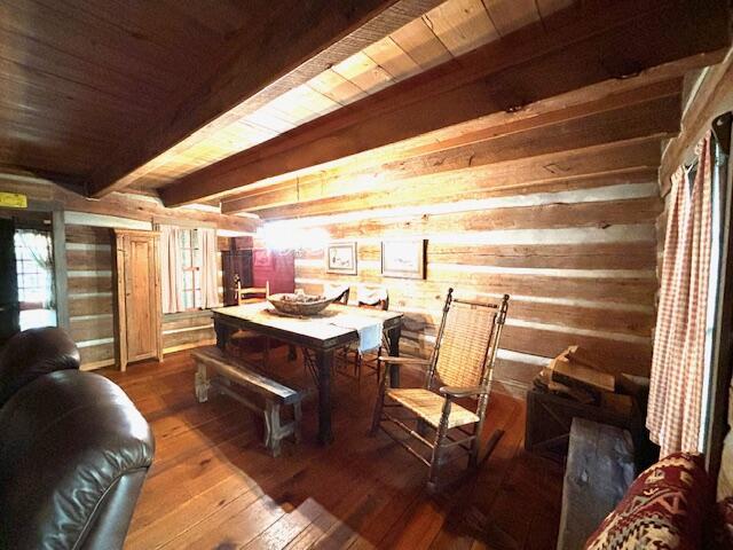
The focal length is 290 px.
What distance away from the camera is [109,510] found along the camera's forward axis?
81 cm

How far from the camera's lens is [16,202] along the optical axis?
305 cm

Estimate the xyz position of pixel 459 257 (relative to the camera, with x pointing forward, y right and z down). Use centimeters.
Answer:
(345, 112, -21)

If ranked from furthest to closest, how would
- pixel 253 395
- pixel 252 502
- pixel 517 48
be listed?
pixel 253 395 → pixel 252 502 → pixel 517 48

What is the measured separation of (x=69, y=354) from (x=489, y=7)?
8.29 ft

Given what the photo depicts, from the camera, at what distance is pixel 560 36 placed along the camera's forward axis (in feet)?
3.63

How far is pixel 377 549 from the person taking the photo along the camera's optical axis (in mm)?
1450

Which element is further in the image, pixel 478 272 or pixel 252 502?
pixel 478 272

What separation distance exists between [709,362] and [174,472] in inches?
116

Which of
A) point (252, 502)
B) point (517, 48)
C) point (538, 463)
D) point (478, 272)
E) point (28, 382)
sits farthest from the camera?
point (478, 272)

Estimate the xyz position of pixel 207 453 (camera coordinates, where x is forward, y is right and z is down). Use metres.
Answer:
(2.17, -1.19, 1.34)

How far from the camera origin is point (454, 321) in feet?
8.48

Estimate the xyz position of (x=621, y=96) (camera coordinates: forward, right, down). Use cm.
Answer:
(154, 137, -95)

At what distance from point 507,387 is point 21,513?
3.49 metres

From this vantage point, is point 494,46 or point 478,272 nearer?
point 494,46

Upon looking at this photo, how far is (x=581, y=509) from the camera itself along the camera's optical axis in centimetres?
127

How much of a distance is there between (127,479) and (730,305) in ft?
6.45

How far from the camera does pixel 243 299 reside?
15.7 ft

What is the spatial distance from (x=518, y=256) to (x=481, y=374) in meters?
1.44

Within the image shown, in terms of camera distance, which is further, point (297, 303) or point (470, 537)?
point (297, 303)

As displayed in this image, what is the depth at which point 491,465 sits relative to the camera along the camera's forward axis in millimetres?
2062

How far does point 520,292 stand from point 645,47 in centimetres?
236

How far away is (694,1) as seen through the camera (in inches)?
37.6
